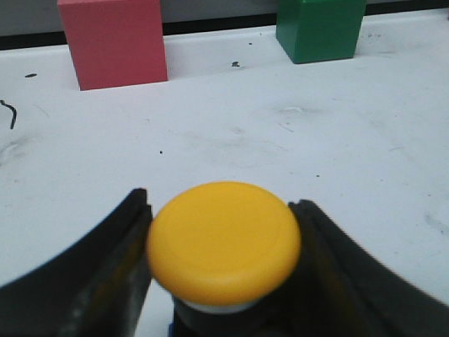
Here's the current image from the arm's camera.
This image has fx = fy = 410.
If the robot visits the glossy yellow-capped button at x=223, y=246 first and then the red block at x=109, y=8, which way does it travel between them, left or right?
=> left
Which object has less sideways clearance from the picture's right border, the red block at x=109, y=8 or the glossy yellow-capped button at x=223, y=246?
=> the glossy yellow-capped button
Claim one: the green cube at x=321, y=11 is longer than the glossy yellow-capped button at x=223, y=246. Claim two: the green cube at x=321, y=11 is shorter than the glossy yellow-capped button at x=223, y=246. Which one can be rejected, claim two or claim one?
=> claim two
